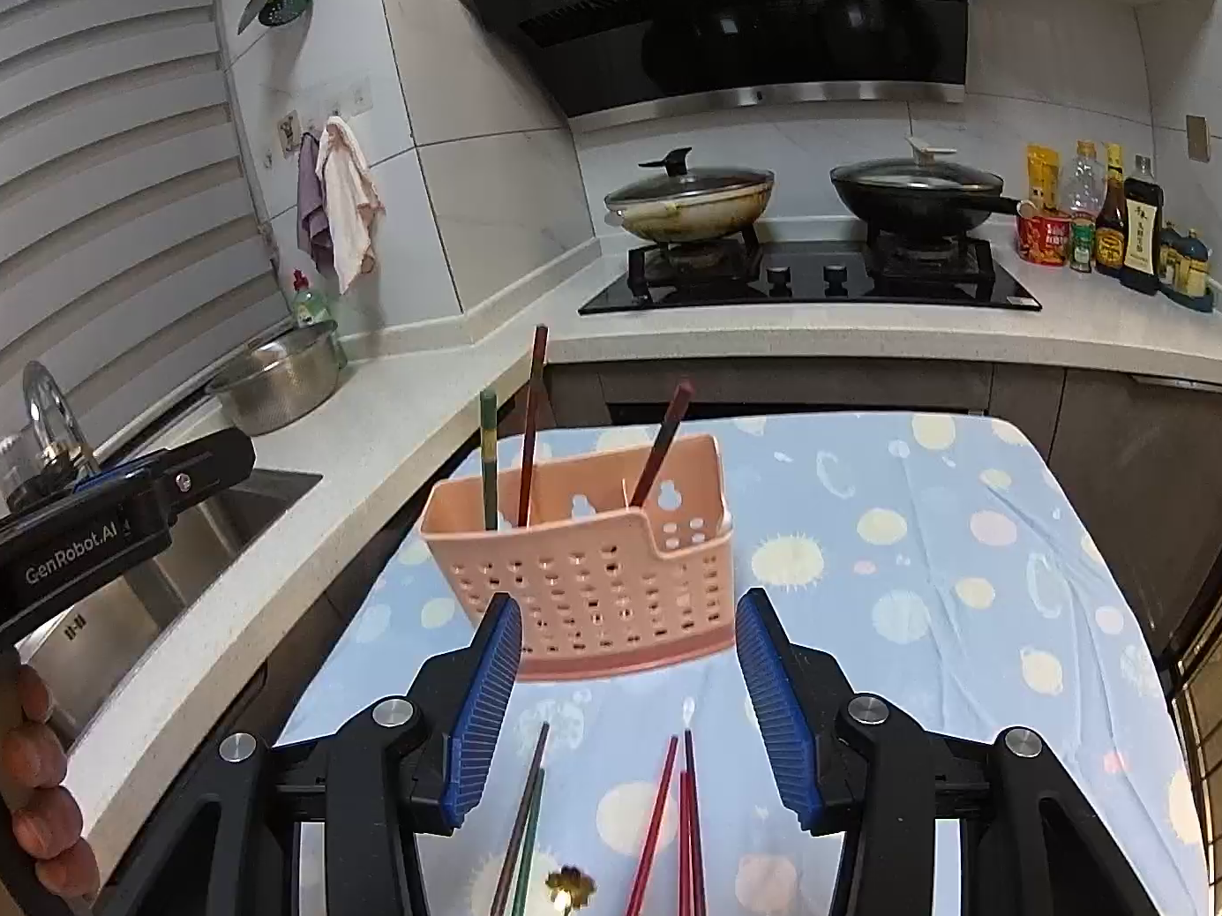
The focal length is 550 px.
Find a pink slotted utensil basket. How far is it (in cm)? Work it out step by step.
Position in the image: (622, 589)
Endpoints: (455, 592), (730, 539)
Size in pixels = sqrt((730 - 455)^2 + (592 - 539)^2) = 280 px
Actual size ≈ 17.5 cm
Depth = focal length * actual size / size in pixels = 550 * 17.5 / 280 = 34.4 cm
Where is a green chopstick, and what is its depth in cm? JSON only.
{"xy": [528, 840], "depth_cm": 27.2}
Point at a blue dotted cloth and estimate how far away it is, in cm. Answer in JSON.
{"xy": [921, 549], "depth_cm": 40.8}
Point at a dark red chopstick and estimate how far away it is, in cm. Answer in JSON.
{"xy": [685, 390], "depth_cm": 25.6}
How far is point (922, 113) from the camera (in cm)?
85.9
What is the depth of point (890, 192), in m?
0.71
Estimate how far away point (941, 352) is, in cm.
62.4
